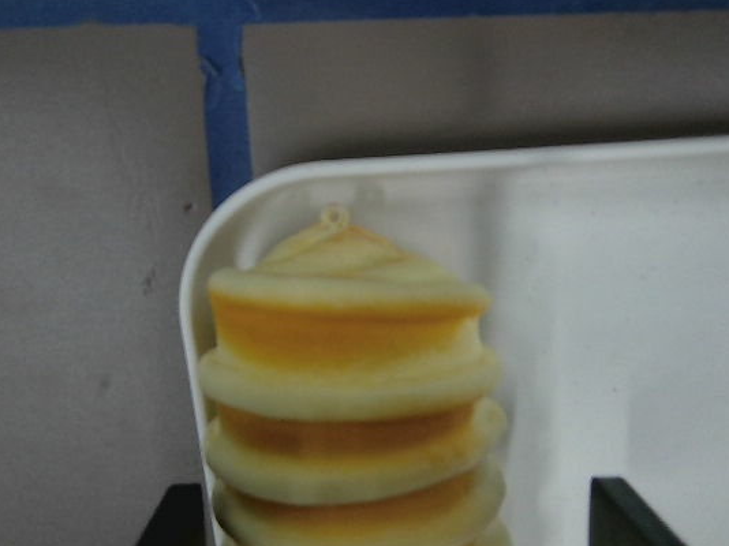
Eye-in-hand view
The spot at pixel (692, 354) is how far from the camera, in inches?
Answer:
6.2 in
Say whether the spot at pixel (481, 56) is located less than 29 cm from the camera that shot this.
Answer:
yes
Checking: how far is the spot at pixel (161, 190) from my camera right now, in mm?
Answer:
148 mm
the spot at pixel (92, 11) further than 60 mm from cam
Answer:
yes
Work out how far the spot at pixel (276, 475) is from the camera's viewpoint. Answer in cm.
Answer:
12.2 cm
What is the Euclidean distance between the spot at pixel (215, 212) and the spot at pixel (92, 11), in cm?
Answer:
5.1 cm
